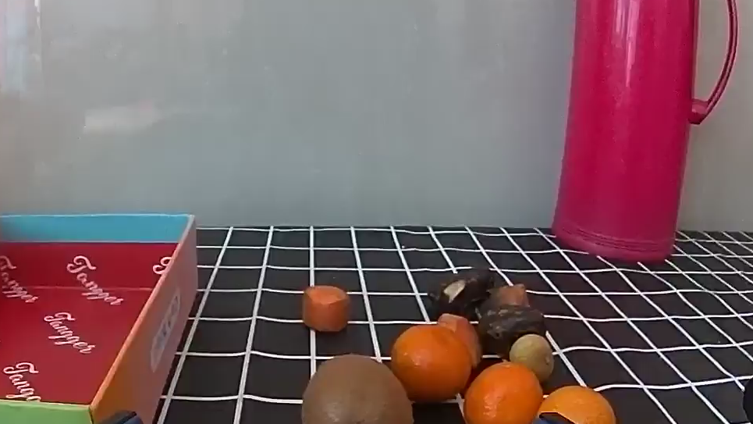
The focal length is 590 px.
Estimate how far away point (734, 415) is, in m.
0.280
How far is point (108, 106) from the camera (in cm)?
55.6
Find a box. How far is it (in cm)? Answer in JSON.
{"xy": [37, 327], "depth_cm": 35.1}
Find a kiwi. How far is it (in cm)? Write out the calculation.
Pixel: (354, 407)
Endpoints: (302, 414), (412, 414)
Size in the image = 412 - 302 = 110 px
Real size ~ 4.6 cm
Distance = focal length * real size / size in the image = 590 * 4.6 / 110 = 24.7 cm
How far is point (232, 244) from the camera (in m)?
0.523
